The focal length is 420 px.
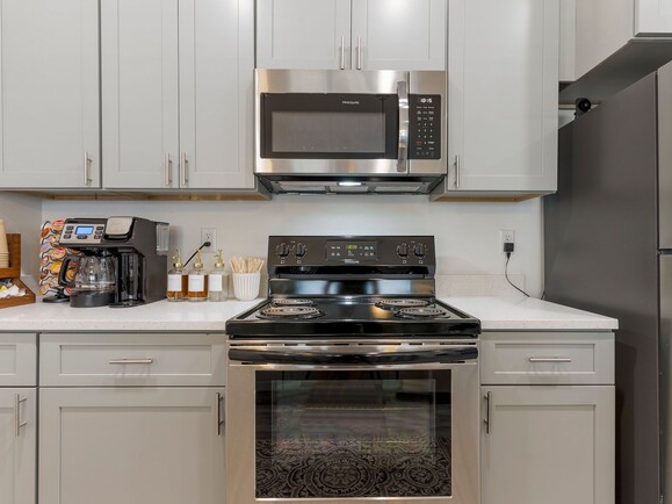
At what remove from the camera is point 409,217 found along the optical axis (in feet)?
6.80

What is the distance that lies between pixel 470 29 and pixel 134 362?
1.80 metres

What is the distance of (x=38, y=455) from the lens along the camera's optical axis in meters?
1.45

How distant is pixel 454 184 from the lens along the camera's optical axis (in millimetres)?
1737

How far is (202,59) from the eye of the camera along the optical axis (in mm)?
1738

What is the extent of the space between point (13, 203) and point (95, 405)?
112 centimetres

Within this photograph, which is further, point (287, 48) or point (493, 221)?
point (493, 221)

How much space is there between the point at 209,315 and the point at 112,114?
3.08 ft

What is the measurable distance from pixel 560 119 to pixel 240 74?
5.02 ft

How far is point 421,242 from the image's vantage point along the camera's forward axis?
196 centimetres

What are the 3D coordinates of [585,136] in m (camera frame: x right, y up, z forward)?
(1.00, 0.46, 1.66)

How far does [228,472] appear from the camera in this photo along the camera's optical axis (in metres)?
1.34

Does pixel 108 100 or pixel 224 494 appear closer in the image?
pixel 224 494

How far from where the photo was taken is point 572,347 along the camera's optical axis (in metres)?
1.41

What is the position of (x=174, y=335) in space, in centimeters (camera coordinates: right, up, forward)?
(-54, -28, 144)

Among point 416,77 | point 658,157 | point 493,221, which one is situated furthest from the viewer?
point 493,221

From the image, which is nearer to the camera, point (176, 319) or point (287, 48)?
point (176, 319)

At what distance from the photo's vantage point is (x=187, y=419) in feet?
4.69

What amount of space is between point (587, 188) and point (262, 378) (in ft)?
4.68

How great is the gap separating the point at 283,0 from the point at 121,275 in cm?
130

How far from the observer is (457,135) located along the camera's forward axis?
1732 millimetres

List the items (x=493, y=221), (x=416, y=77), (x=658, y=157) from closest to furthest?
(x=658, y=157) → (x=416, y=77) → (x=493, y=221)

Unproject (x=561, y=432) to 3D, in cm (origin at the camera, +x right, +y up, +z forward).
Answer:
(77, -61, 141)
